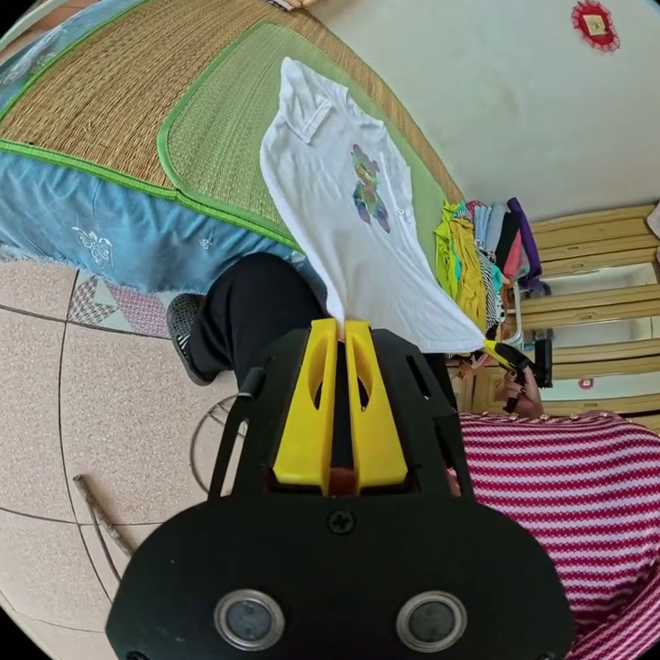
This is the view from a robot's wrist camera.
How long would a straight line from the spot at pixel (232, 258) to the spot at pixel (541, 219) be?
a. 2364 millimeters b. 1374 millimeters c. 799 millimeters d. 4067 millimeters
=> a. 2364 millimeters
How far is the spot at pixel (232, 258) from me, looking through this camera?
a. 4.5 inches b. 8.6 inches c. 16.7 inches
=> c. 16.7 inches
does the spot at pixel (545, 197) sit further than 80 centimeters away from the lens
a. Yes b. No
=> a. Yes
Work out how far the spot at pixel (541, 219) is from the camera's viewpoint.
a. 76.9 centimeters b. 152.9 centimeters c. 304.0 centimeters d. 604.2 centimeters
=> b. 152.9 centimeters
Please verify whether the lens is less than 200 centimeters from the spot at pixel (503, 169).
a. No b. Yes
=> b. Yes
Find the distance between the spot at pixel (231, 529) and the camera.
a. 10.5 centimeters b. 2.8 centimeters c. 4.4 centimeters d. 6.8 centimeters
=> c. 4.4 centimeters
